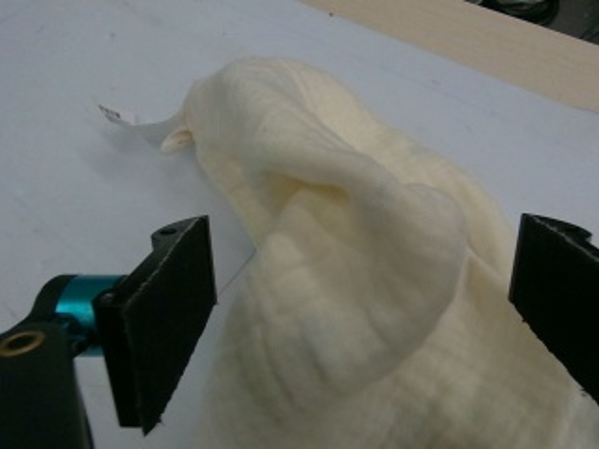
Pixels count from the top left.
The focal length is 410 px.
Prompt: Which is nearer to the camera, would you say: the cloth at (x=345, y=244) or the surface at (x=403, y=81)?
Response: The cloth at (x=345, y=244) sits closer.

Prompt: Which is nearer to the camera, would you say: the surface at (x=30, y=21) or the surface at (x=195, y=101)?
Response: The surface at (x=195, y=101) sits closer.

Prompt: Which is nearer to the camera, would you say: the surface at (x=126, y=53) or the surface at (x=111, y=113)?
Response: The surface at (x=111, y=113) sits closer.

